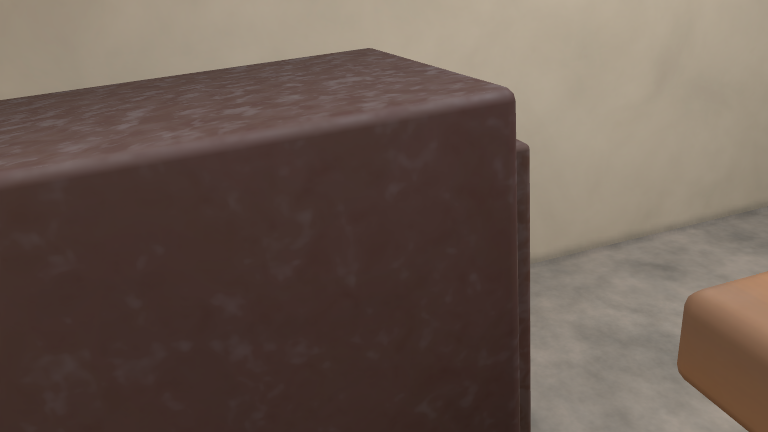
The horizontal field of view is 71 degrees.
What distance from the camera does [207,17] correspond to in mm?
1314

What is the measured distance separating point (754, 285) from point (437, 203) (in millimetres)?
503

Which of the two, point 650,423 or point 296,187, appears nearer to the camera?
point 296,187

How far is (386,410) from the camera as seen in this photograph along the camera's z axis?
83.3 cm

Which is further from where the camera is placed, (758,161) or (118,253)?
(758,161)

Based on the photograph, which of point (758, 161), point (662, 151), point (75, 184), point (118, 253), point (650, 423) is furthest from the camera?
point (758, 161)

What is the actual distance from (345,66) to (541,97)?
0.783m

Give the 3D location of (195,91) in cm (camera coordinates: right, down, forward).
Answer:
(-34.2, -22.6, 98.2)

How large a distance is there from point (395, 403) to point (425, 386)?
0.174 feet

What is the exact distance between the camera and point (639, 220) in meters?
1.902

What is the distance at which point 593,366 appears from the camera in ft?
4.399

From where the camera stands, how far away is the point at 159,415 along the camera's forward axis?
0.731 m

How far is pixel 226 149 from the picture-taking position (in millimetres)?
632

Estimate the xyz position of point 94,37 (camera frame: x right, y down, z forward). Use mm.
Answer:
(-677, -417, 1265)

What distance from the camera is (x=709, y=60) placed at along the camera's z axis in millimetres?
1745

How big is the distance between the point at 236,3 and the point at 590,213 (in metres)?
1.282

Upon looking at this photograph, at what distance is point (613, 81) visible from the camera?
1.678 m

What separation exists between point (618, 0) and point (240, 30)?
1085 millimetres

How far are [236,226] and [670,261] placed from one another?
61.52 inches

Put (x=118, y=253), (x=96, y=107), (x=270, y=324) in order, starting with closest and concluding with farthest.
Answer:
1. (x=118, y=253)
2. (x=270, y=324)
3. (x=96, y=107)

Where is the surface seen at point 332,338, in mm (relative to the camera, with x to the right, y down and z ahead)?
(-72, 172, 761)

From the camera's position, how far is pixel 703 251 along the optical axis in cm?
179.2

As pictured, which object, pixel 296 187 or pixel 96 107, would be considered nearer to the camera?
pixel 296 187
